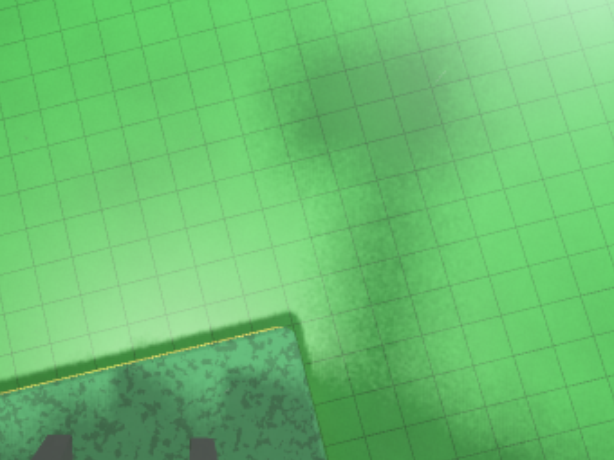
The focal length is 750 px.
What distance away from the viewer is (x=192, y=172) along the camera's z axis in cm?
22.4

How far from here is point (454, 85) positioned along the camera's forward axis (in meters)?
0.234

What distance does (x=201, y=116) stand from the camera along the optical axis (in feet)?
0.741

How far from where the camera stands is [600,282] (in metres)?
0.230

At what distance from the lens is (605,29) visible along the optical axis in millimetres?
239

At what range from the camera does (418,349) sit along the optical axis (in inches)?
8.78

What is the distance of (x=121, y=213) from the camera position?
22.0cm
